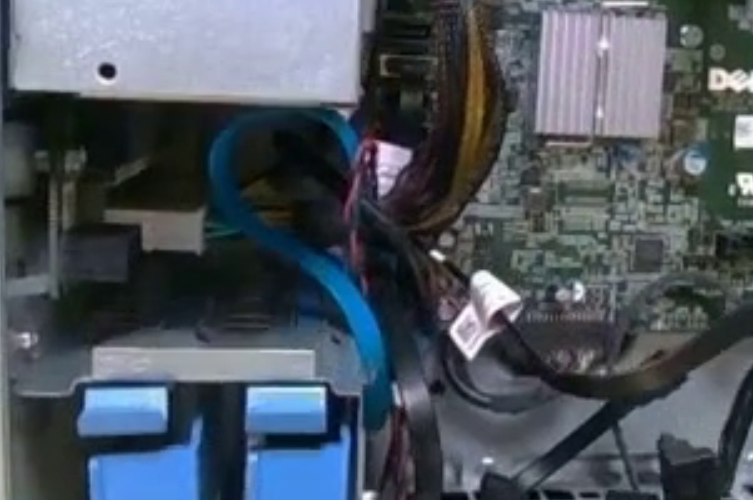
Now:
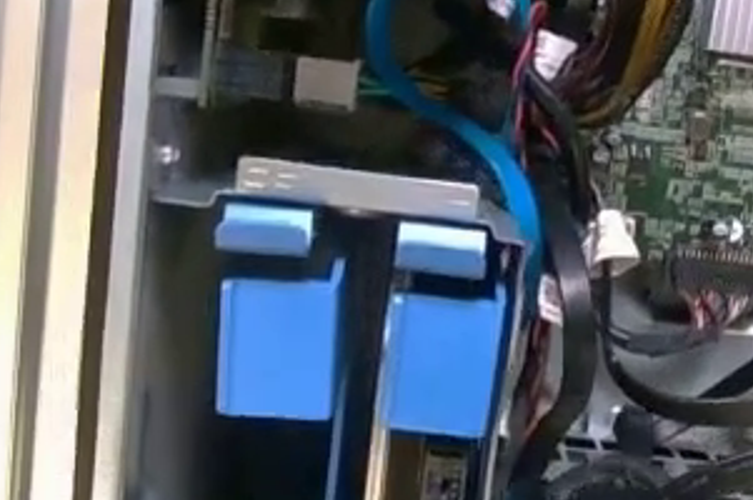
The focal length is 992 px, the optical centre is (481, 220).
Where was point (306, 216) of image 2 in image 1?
[161, 393]
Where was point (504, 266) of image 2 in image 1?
[345, 412]
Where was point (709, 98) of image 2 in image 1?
[542, 175]
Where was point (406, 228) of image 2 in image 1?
[254, 393]
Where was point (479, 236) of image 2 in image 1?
[319, 392]
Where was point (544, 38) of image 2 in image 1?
[380, 149]
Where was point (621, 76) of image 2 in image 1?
[449, 190]
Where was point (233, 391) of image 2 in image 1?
out of view
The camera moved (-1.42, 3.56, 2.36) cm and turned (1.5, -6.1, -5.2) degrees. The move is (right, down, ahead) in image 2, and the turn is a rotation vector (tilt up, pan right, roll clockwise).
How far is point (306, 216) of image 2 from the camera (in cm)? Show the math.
Same point in image 1: (161, 393)
Lens distortion: small
Without the rotation = (161, 393) rotated by (-1.5, 6.1, 5.2) degrees = (258, 390)
Shift in y = 390 - 216 = 174 px
Pixels from centre = 390 - 220 = 170 px
Depth = (focal length · move down - pixels from centre · move ahead) / shift = (992 · 3.56 - 170 · 2.36) / 174 = (3531.52 - 401.2) / 174 = 3130.32 / 174 = 18.0 cm
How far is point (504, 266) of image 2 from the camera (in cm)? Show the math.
Same point in image 1: (345, 412)
Lens distortion: small
Without the rotation = (345, 412) rotated by (-1.5, 6.1, 5.2) degrees = (433, 429)
Shift in y = 429 - 266 = 163 px
Pixels from centre = 429 - 220 = 209 px
Depth = (focal length · move down - pixels from centre · move ahead) / shift = (992 · 3.56 - 209 · 2.36) / 163 = (3531.52 - 493.24) / 163 = 3038.28 / 163 = 18.6 cm
